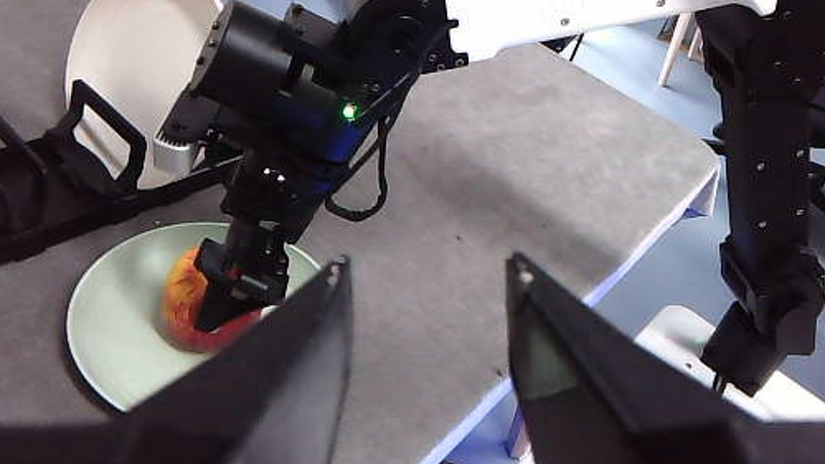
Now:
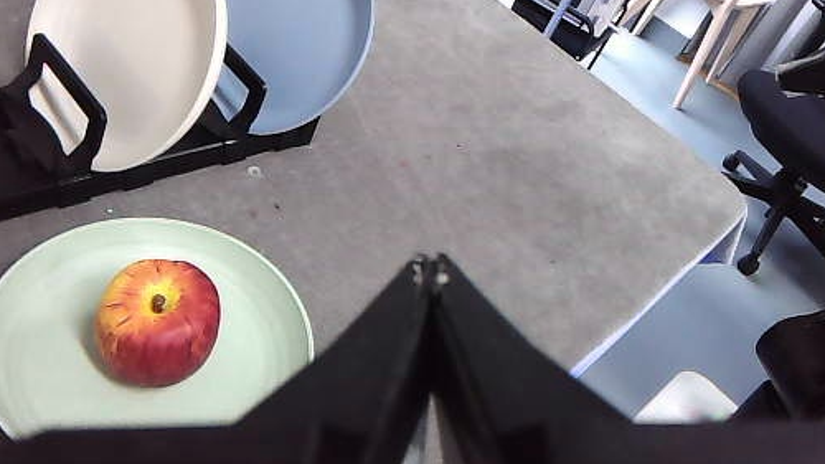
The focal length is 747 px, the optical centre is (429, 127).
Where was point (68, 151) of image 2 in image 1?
[115, 175]
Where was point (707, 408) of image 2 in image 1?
[690, 334]
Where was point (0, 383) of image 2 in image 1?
[93, 364]
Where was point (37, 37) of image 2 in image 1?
[76, 82]
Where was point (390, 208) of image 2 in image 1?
[395, 196]
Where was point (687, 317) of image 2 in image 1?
[693, 281]
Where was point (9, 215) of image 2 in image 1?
[74, 234]
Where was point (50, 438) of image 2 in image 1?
on the gripper
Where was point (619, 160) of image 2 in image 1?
[597, 133]
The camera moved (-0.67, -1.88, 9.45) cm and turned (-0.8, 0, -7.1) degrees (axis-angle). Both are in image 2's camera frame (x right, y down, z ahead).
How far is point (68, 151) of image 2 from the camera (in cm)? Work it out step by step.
Same point in image 1: (115, 175)
Lens distortion: small
With the camera's turn undone = (115, 175) rotated by (0.8, 0, 7.1) degrees = (112, 125)
Disparity in x = 112 - 68 = 44 px
Pixels from centre = 112 - 429 = -317 px
Depth = (focal length × move right - pixels from centre × move ahead) / disparity = (747 × (-0.67) - (-317) × 9.45) / 44 = (-500.49 - (-2995.65)) / 44 = 2495.16 / 44 = 56.7 cm
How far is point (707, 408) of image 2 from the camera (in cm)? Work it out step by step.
Same point in image 1: (690, 334)
Lens distortion: small
With the camera's turn undone = (690, 334) rotated by (0.8, 0, 7.1) degrees = (662, 353)
Disparity in y = 353 - 408 = -55 px
Pixels from centre = 353 - 127 = 226 px
Depth = (focal length × move down - pixels from centre × move ahead) / disparity = (747 × (-1.88) - 226 × 9.45) / (-55) = (-1404.36 - 2135.7) / (-55) = -3540.06 / (-55) = 64.4 cm
